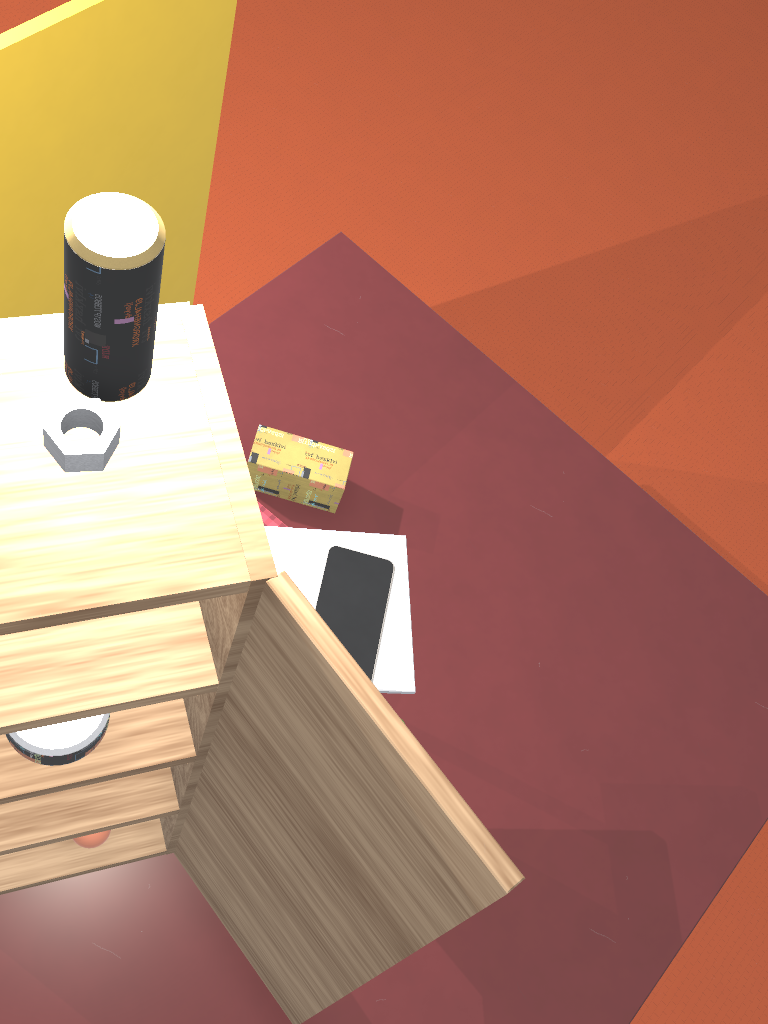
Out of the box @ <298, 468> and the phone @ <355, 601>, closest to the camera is the phone.
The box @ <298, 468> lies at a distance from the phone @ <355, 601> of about 0.3 meters.
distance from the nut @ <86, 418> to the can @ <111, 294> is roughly 0.1 meters
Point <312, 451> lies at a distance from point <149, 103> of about 0.6 meters.
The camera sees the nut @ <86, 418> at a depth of 0.7 meters.
